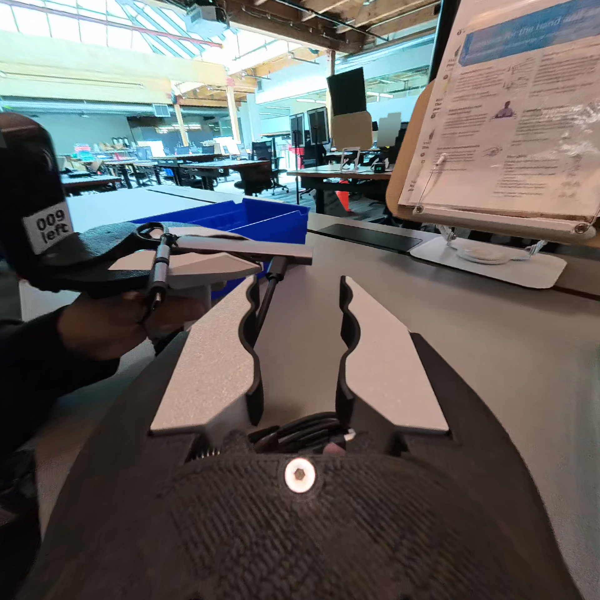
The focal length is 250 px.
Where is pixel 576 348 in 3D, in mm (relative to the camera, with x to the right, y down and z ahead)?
(304, 54, 276)

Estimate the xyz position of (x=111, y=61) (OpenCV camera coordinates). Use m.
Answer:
(-3.571, -4.510, 4.759)

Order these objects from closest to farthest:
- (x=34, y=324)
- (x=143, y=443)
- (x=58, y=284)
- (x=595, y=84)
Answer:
(x=143, y=443), (x=58, y=284), (x=34, y=324), (x=595, y=84)

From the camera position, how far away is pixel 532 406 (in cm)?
22.1

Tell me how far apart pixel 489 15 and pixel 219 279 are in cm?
57.3

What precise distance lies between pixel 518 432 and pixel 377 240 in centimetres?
47.5

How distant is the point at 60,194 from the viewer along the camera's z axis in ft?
0.61

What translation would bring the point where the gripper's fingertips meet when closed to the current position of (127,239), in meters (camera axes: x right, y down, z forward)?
(-0.137, -0.034, 0.047)

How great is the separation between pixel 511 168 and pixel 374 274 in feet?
0.77

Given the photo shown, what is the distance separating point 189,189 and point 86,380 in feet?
4.59

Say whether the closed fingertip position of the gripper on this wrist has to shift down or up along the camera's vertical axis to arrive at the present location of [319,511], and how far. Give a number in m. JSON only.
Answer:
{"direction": "down", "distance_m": 0.052}

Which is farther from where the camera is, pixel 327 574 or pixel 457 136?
pixel 457 136

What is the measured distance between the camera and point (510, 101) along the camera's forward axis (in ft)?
1.17

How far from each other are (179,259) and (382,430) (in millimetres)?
167

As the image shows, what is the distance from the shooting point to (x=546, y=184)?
330 millimetres

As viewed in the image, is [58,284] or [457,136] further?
[457,136]

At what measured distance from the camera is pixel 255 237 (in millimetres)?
407

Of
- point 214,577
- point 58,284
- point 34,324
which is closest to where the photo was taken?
point 214,577

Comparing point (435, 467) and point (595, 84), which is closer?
point (435, 467)

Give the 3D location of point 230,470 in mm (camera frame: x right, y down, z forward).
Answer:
(-14, 34, 50)

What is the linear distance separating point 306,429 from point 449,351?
0.19 meters

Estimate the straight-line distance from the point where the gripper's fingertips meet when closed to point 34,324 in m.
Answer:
0.22

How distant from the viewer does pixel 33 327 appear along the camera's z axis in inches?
7.83

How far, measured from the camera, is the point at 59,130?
4805 mm

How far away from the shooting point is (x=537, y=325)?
0.31 meters

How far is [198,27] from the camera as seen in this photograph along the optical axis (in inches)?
159.69

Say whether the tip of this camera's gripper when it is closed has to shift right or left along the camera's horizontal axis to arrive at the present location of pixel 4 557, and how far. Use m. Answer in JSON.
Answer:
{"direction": "left", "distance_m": 0.235}
